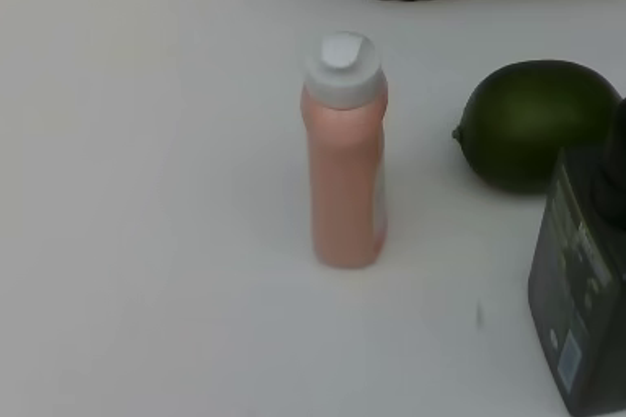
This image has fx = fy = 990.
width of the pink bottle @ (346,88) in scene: 2.8 cm.
